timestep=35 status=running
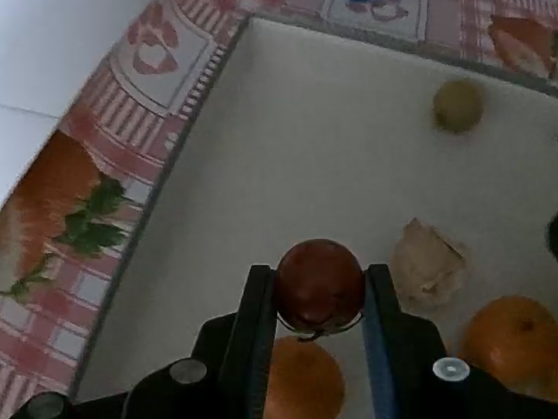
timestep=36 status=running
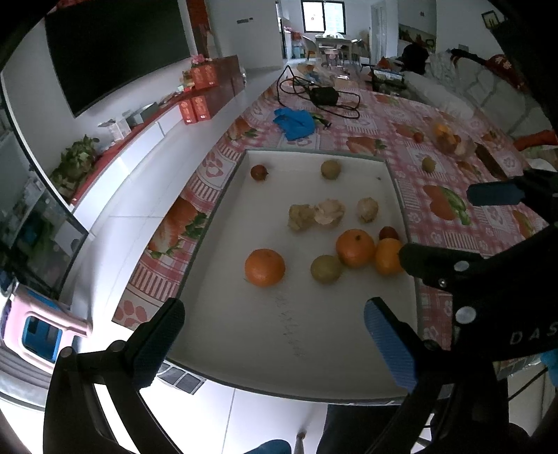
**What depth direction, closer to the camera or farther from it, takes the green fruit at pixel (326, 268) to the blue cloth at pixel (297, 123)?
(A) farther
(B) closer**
A

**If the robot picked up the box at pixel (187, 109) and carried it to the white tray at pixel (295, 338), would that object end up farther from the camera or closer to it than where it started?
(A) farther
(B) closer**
B

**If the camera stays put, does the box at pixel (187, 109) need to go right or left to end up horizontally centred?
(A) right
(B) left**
A

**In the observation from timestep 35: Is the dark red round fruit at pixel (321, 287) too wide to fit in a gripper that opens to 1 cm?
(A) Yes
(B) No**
A

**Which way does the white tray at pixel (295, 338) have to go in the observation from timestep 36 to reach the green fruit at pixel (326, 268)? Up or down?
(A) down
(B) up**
B

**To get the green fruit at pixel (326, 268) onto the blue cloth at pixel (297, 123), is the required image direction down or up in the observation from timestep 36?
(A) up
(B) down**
A

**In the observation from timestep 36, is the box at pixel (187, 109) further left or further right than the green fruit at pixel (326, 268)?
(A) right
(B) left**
B

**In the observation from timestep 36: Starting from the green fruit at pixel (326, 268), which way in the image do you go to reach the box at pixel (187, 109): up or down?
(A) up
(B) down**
A

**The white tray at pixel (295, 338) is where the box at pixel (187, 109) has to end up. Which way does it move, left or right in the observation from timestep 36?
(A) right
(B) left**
A

